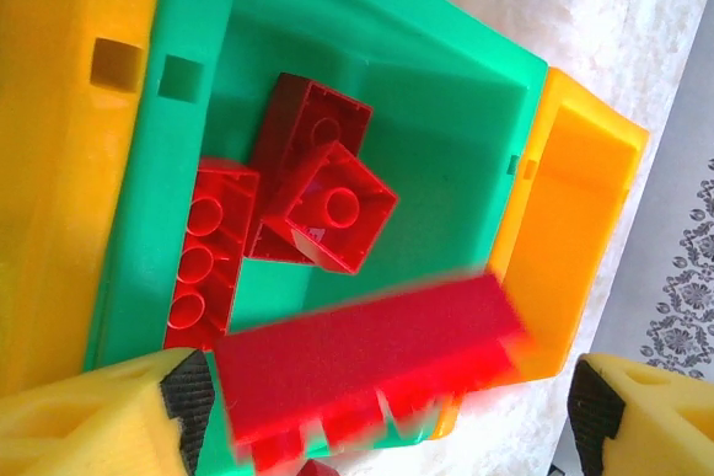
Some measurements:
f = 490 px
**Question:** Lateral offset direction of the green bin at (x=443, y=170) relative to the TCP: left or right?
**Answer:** Right, that's it.

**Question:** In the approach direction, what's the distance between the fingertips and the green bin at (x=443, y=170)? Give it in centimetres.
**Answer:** I'd say 8.9 centimetres.

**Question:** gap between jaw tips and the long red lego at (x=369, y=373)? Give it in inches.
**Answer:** Looks like 0.2 inches.

